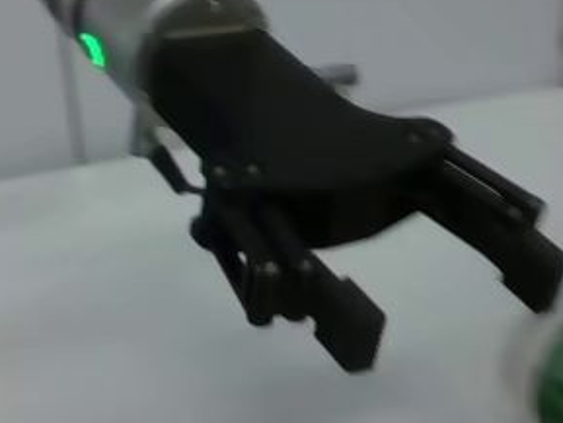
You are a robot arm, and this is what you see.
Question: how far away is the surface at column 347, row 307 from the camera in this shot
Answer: Somewhere near 34.0 cm.

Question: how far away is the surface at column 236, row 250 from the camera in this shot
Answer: Somewhere near 36.3 cm.

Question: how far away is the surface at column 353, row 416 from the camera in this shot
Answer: Somewhere near 52.8 cm.

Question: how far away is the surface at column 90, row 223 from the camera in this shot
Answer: Somewhere near 78.5 cm.

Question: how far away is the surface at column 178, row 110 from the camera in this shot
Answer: Somewhere near 42.0 cm.

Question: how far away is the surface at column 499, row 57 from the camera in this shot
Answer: Somewhere near 97.2 cm.

